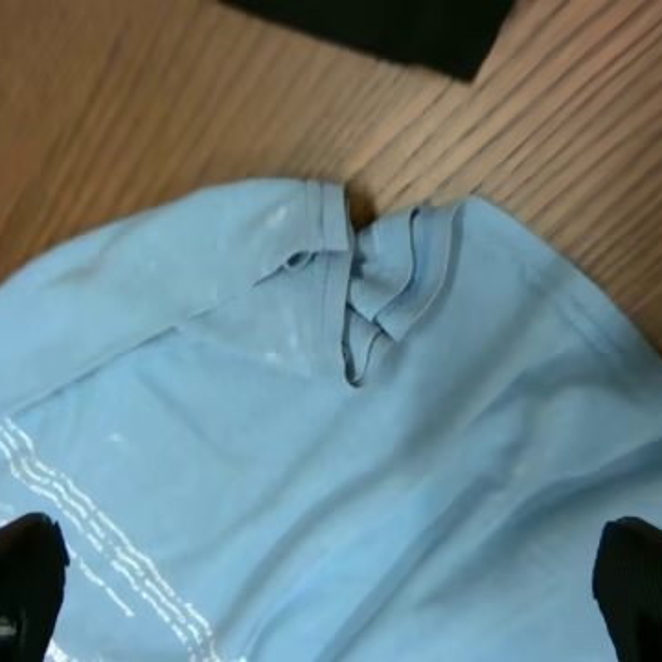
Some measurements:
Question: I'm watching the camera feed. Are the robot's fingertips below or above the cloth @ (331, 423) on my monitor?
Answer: In the shot, the robot's fingertips are below the cloth @ (331, 423).

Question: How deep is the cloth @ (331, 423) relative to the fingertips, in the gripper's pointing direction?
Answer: Around 15.0 cm forward.

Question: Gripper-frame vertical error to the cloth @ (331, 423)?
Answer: You'd move 7.6 cm down.

